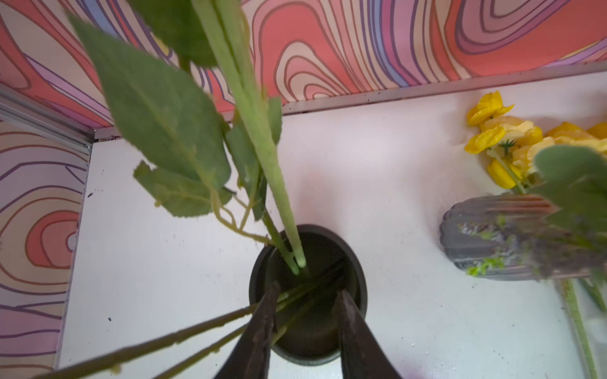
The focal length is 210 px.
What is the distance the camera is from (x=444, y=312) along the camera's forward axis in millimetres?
301

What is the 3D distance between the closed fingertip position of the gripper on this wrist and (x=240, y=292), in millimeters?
269

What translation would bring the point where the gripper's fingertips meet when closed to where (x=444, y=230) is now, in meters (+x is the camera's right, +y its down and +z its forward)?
(0.203, 0.009, 0.214)

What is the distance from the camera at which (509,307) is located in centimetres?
29.8

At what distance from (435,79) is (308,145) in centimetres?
26.8

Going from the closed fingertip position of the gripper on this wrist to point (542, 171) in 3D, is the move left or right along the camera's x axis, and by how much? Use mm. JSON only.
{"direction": "right", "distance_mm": 111}

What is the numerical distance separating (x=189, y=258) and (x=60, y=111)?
0.343 m

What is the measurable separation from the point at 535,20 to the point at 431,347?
0.472 m

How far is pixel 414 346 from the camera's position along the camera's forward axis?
0.293 m

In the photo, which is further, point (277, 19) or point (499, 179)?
point (499, 179)

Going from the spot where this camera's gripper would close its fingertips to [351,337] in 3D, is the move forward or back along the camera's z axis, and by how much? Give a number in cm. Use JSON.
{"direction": "back", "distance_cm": 2.6}

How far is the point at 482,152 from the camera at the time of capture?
0.353m

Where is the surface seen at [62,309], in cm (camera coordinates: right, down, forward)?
(-42.7, 20.2, 37.2)

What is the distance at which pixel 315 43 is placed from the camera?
0.311 meters

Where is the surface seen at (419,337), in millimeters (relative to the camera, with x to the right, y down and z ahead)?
(159, 198, 295)

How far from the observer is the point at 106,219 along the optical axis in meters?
0.364

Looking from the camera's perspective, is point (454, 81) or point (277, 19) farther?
point (454, 81)

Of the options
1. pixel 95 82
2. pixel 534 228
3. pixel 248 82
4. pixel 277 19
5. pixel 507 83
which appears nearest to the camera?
pixel 248 82

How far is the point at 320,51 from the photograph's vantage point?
323 millimetres

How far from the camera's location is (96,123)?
0.413 meters

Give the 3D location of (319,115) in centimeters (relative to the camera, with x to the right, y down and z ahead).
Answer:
(2.6, -12.1, 38.8)

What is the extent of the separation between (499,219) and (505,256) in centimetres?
1.9

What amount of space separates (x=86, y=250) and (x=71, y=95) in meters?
0.241

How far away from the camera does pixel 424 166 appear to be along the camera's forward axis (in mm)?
353

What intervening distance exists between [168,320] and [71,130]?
0.375 m

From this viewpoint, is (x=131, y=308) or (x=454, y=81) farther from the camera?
(x=454, y=81)

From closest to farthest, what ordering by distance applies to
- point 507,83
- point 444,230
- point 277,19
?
point 277,19 < point 444,230 < point 507,83
